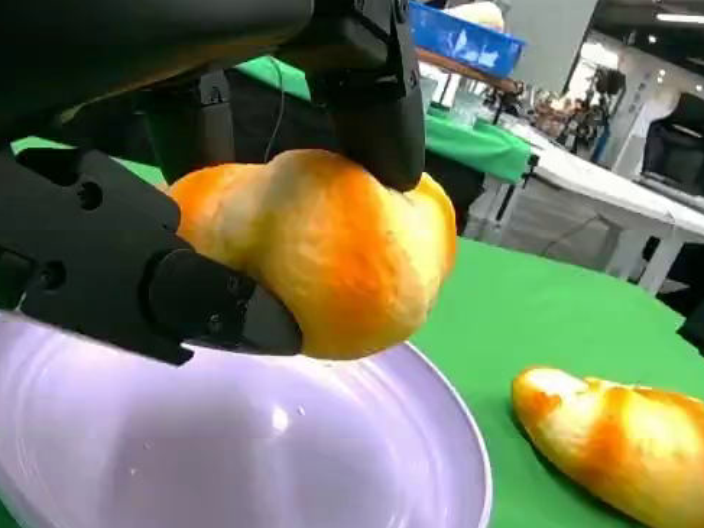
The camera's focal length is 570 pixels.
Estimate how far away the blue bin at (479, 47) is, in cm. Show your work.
Actual size ~ 6.8 cm
Edges: (454, 60), (467, 22)
Size in pixels = sqrt((467 - 454)**2 + (60 - 22)**2) = 40 px
Distance from the camera = focal length * actual size / size in pixels = 570 * 6.8 / 40 = 96.9 cm
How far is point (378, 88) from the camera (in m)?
0.14
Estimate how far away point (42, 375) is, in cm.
21.3
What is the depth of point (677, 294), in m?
2.37
